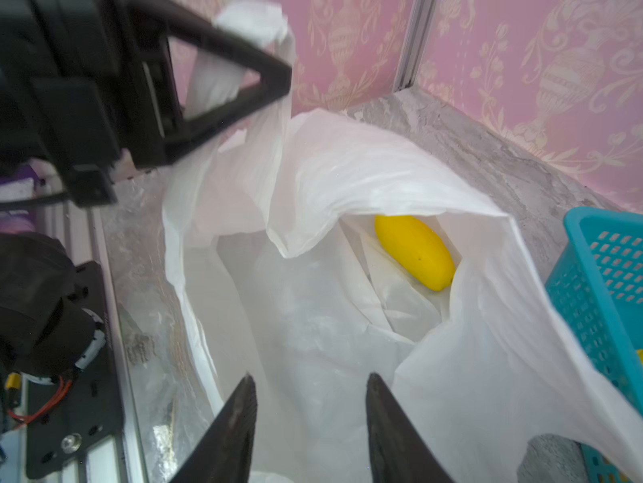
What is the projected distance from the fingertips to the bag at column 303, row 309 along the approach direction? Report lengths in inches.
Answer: 7.4 inches.
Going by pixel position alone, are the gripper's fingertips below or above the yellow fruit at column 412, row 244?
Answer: Below.
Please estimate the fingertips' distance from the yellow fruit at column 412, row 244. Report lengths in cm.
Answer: 27.5 centimeters.
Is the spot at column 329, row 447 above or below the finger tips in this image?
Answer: Below.
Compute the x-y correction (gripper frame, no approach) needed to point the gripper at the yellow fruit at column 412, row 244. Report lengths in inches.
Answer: 5.2 inches right, 2.8 inches down.
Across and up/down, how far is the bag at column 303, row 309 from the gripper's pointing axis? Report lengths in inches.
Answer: 0.2 inches left, 5.1 inches down.
